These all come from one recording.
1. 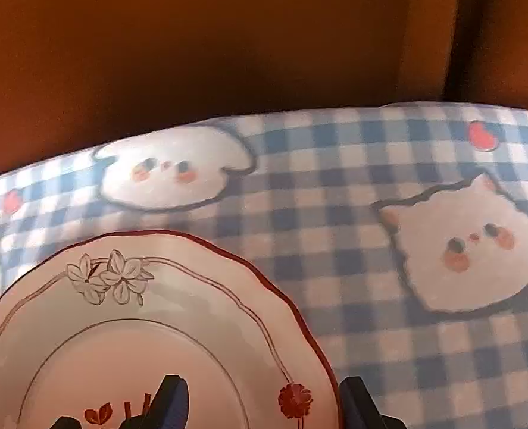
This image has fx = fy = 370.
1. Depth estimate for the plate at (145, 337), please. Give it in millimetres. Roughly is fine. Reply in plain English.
127 mm from the camera.
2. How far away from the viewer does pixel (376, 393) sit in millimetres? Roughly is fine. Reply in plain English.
Estimated at 132 mm.
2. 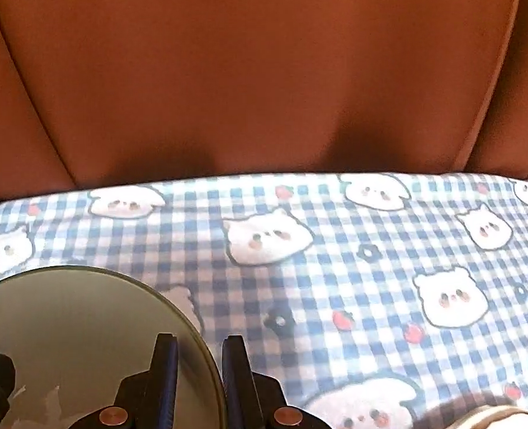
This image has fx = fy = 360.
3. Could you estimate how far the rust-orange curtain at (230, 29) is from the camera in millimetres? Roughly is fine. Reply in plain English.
Close to 348 mm.
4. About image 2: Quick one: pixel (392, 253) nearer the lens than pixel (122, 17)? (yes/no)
No
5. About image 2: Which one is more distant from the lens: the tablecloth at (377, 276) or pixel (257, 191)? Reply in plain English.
My answer is pixel (257, 191).
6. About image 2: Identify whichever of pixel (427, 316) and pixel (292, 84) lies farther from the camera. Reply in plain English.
Pixel (292, 84) is further away.
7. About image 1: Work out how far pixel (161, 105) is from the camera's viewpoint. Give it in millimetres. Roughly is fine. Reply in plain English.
About 240 mm.
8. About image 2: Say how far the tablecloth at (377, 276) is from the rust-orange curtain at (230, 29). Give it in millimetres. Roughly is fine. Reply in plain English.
That's roughly 309 mm.
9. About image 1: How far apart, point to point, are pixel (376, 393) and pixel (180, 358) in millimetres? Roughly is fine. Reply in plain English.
approx 81 mm
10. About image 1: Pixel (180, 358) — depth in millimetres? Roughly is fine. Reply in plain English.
Pixel (180, 358) sits about 121 mm away.
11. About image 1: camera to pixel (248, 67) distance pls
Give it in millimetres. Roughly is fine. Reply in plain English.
Approximately 220 mm.
